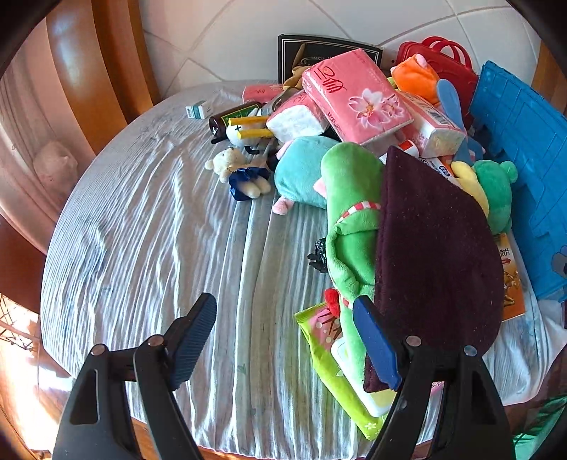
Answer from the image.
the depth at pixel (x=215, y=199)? Looks like 29.9 cm.
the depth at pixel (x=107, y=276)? Looks like 23.5 cm.
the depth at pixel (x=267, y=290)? Looks like 23.2 cm.
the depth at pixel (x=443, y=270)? Looks like 15.0 cm.
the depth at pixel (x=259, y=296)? Looks like 22.8 cm.
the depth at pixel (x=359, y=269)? Looks like 16.3 cm.
